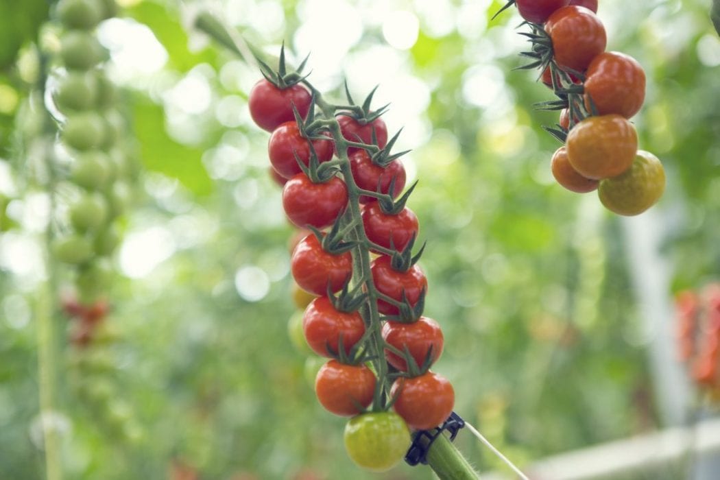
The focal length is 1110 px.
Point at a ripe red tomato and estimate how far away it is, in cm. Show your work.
Pixel: (314, 201)
Edge pixels: (282, 201), (347, 200)
Size in the image = √((347 - 282)² + (201 - 200)²) = 65 px
Actual size ≈ 2.8 cm
Distance from the camera = focal length × actual size / size in the image = 1110 × 2.8 / 65 = 47.8 cm
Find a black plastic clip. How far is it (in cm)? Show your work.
Pixel: (430, 437)
Edge pixels: (405, 460), (460, 417)
Size in the image = √((460 - 405)² + (460 - 417)²) = 70 px
Actual size ≈ 3.0 cm
Distance from the camera = focal length × actual size / size in the image = 1110 × 3.0 / 70 = 47.6 cm
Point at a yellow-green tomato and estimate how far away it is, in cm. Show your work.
Pixel: (376, 439)
Edge pixels: (344, 439), (409, 439)
Size in the image = 409 - 344 = 65 px
Actual size ≈ 2.7 cm
Distance from the camera = focal length × actual size / size in the image = 1110 × 2.7 / 65 = 46.1 cm
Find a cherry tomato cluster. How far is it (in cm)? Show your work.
Pixel: (343, 269)
Edge pixels: (283, 50), (401, 456)
Size in the image = √((401 - 283)² + (456 - 50)²) = 423 px
Actual size ≈ 18.2 cm
Distance from the camera = focal length × actual size / size in the image = 1110 × 18.2 / 423 = 47.8 cm
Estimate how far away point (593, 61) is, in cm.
47.0
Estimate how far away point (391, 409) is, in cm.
47.8
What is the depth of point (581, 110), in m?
0.473
